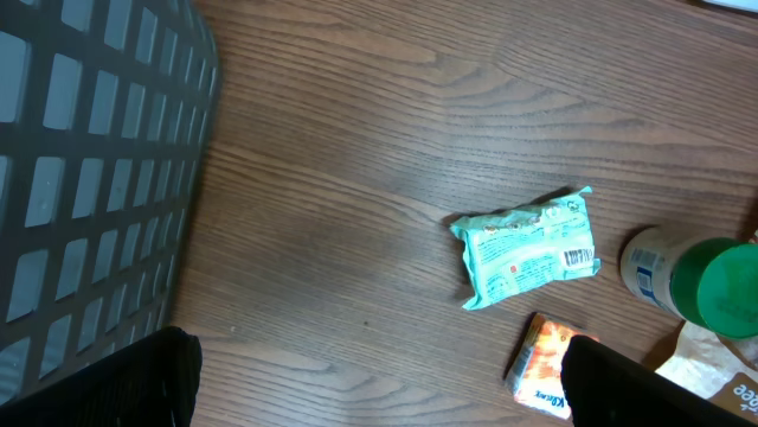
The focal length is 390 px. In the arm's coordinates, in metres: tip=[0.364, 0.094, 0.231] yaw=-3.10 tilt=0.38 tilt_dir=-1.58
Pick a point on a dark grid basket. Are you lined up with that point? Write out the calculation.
Dark grid basket: at (111, 72)
Spot straight below the gripper: (373, 231)
Gap right in the picture ~ -0.111 m
Gap up in the picture ~ 0.086 m
Picture right, in the arm's axes = (cos(yaw), sin(yaw)) = (cos(-3.10), sin(-3.10)) = (-0.999, -0.042)
Picture up, in the arm's axes = (-sin(yaw), cos(yaw)) = (0.042, -0.999)
Move = gap right * picture right + gap up * picture up = -0.111 * (-0.999, -0.042) + 0.086 * (0.042, -0.999) = (0.115, -0.081) m
New position = tip + move = (0.364, 0.094) + (0.115, -0.081) = (0.479, 0.013) m
Length of the move = sqrt(0.115**2 + (-0.081)**2) = 0.141 m
Lined up (within 0.02 m)? 0.141 >= 0.02, so no
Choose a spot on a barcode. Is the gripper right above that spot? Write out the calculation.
Barcode: at (643, 256)
Spot straight below the gripper: (373, 231)
Gap right in the picture ~ 0.218 m
Gap up in the picture ~ -0.015 m
Picture right, in the arm's axes = (cos(yaw), sin(yaw)) = (cos(-3.10), sin(-3.10)) = (-0.999, -0.042)
Picture up, in the arm's axes = (-sin(yaw), cos(yaw)) = (0.042, -0.999)
Move = gap right * picture right + gap up * picture up = 0.218 * (-0.999, -0.042) + (-0.015) * (0.042, -0.999) = (-0.218, 0.006) m
New position = tip + move = (0.364, 0.094) + (-0.218, 0.006) = (0.146, 0.100) m
Length of the move = sqrt((-0.218)**2 + 0.006**2) = 0.218 m
Lined up (within 0.02 m)? 0.218 >= 0.02, so no
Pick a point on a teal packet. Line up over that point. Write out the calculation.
Teal packet: at (530, 244)
Spot straight below the gripper: (373, 231)
Gap right in the picture ~ 0.127 m
Gap up in the picture ~ -0.007 m
Picture right, in the arm's axes = (cos(yaw), sin(yaw)) = (cos(-3.10), sin(-3.10)) = (-0.999, -0.042)
Picture up, in the arm's axes = (-sin(yaw), cos(yaw)) = (0.042, -0.999)
Move = gap right * picture right + gap up * picture up = 0.127 * (-0.999, -0.042) + (-0.007) * (0.042, -0.999) = (-0.127, 0.002) m
New position = tip + move = (0.364, 0.094) + (-0.127, 0.002) = (0.237, 0.096) m
Length of the move = sqrt((-0.127)**2 + 0.002**2) = 0.127 m
Lined up to begin with (within 0.02 m)? 0.127 >= 0.02, so no
